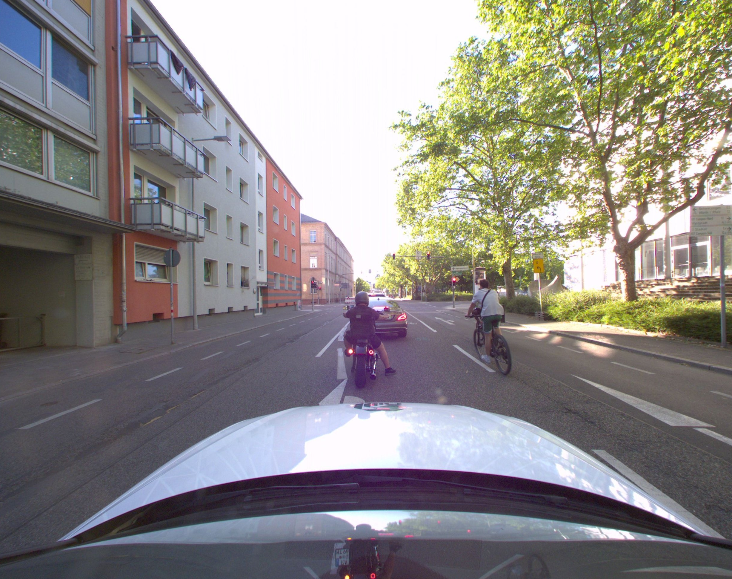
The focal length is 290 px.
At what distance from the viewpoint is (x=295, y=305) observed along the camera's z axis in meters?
30.2

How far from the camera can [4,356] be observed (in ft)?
25.5

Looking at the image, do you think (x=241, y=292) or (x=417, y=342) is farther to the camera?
(x=241, y=292)

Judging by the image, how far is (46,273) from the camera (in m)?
9.37

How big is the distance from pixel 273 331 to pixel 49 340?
22.9 feet

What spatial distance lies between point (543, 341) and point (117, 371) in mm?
11504

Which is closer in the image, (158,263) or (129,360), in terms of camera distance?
(129,360)

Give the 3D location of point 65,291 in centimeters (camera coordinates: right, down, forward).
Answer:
(-941, 7, 934)

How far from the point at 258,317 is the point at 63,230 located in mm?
12841

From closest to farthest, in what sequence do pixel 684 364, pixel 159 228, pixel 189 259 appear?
pixel 684 364 → pixel 159 228 → pixel 189 259

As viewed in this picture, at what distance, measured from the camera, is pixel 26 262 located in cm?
941

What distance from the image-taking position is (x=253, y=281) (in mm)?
20015

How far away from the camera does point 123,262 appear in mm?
9798

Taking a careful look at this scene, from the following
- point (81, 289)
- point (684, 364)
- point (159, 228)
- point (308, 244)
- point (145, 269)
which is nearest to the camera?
point (684, 364)

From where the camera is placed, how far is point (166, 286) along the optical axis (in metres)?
11.9

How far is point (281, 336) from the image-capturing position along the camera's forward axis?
1150 centimetres

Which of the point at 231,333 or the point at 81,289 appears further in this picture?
the point at 231,333

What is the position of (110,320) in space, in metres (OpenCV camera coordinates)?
(-8.28, 1.00, 9.61)

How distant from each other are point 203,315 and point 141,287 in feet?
13.7

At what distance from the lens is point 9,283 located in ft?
30.9

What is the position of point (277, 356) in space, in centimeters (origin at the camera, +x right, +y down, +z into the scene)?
(-230, 172, 760)

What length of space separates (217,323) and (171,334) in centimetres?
374

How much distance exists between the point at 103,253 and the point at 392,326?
31.1ft
